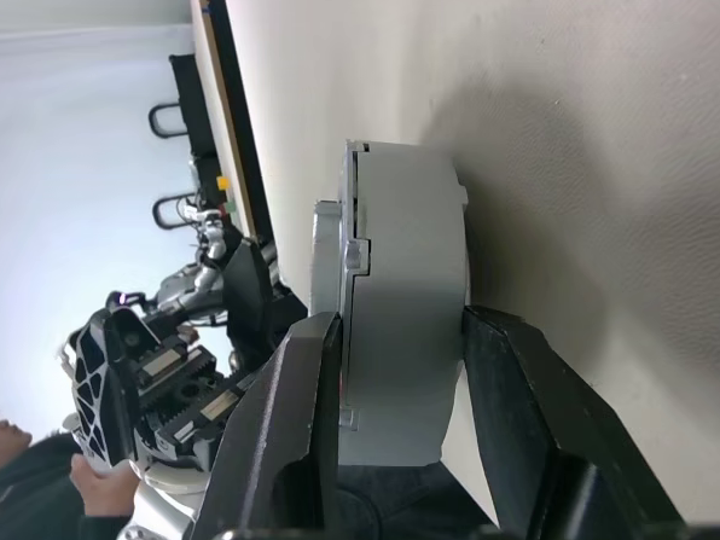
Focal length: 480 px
Question: How far are the surface at x=596, y=187 and the motor housing near x=417, y=285 from each other? Report lengths in millimeters. Reply in plain English.
Answer: About 41 mm.

Question: How far are the surface at x=411, y=181 and the surface at x=674, y=228 from each other? Report lengths in millimeters. Reply in plain English.
Answer: About 51 mm.

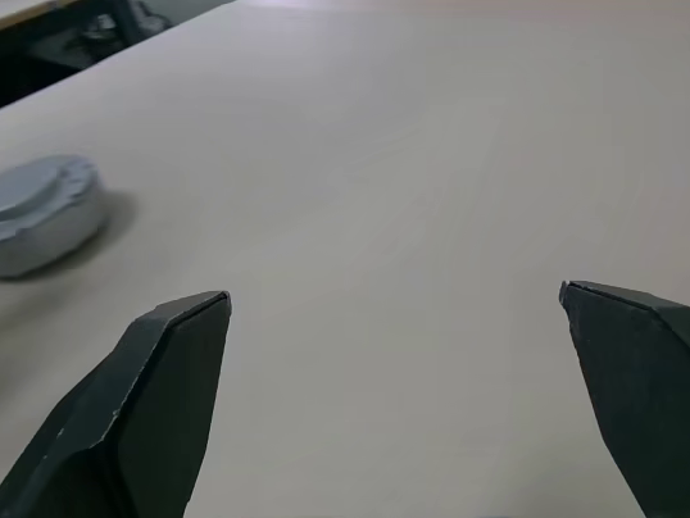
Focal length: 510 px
Question: How far are the surface at x=670, y=405 and the housing near x=27, y=216 from each other? Report lengths in millimeters. Reply in plain English.
Answer: About 336 mm.

Question: How far are the surface at x=590, y=299 and the surface at x=680, y=421 from each other? Report lengths in millimeters. Reply in plain English.
Answer: About 29 mm.

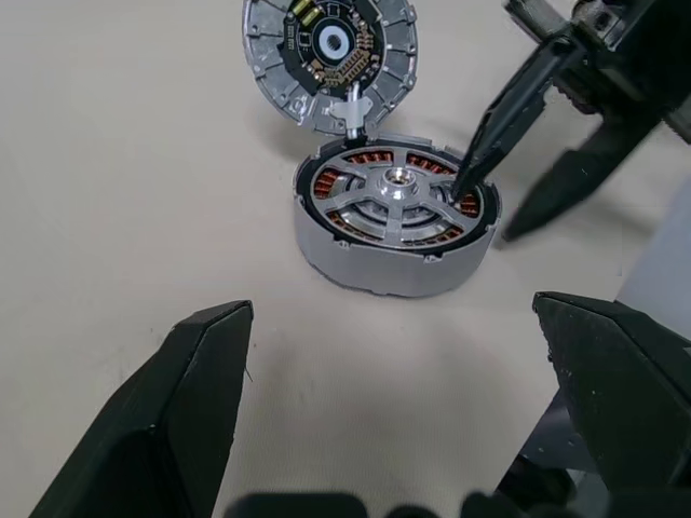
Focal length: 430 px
Question: How far are the motor housing near x=367, y=256 and the lid near x=329, y=50 from each other? Report lengths in millimeters. Reply in plain English.
Answer: About 100 mm.

Question: How far are the surface at x=333, y=202 and the spoked rotor near x=394, y=194 from each other? Report lengths in millimeters. Reply in plain English.
Answer: About 26 mm.

